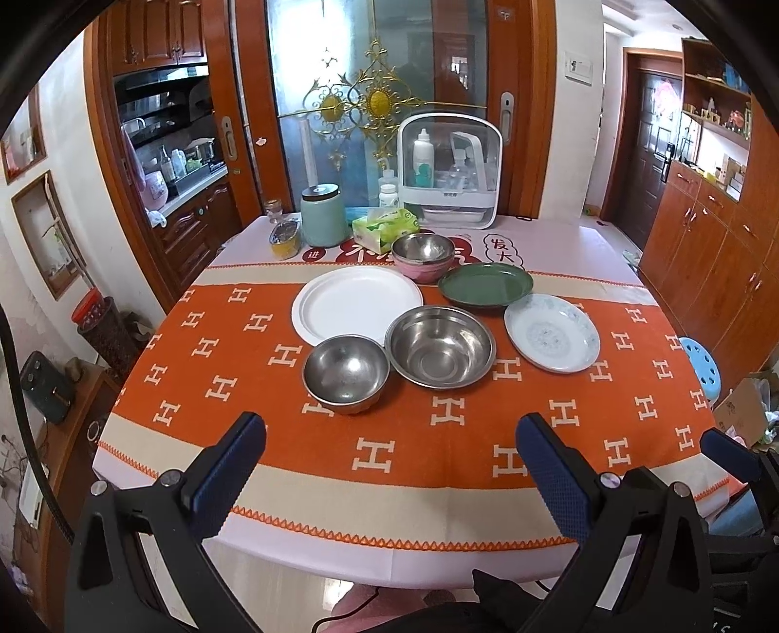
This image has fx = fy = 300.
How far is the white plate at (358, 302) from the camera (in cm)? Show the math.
Physical size ≈ 22.9 cm
Edge pixels: (292, 307), (422, 303)
Apparent size = √((422 - 292)² + (307 - 303)²) = 130 px
Distance from the camera = focal length · physical size / apparent size = 300 · 22.9 / 130 = 52.8 cm
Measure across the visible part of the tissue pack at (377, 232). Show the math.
Physical size ≈ 15.1 cm
Edge pixels: (356, 243), (413, 215)
Apparent size = √((413 - 356)² + (243 - 215)²) = 64 px
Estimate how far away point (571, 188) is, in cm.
71.8
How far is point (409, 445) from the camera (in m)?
0.351
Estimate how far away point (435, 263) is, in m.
0.511
